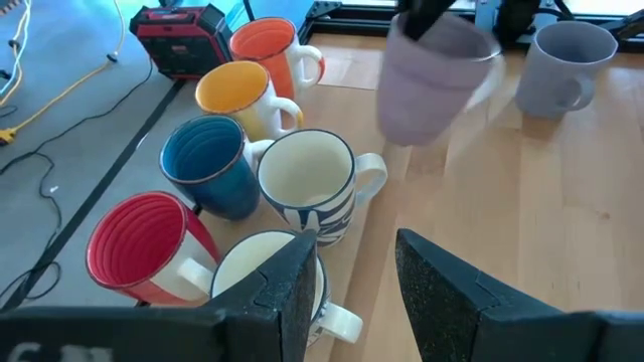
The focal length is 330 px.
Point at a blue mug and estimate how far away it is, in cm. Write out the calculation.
Pixel: (208, 157)
Edges: (196, 201), (239, 124)
Apparent size = sqrt((239 - 196)^2 + (201 - 124)^2) = 88 px
Actual size ≈ 8.8 cm
Distance = focal length * actual size / apparent size = 330 * 8.8 / 88 = 33.0 cm
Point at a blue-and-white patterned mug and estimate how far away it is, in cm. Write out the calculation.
Pixel: (309, 169)
Edges: (284, 219), (345, 141)
Apparent size = sqrt((345 - 284)^2 + (219 - 141)^2) = 99 px
Actual size ≈ 8.0 cm
Distance = focal length * actual size / apparent size = 330 * 8.0 / 99 = 26.7 cm
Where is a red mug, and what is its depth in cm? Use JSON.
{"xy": [151, 237], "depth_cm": 31.5}
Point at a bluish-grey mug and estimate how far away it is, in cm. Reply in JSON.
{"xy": [574, 48], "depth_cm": 42.5}
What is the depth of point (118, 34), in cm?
250.3
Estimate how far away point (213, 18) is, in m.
1.717
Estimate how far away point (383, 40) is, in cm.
61.2
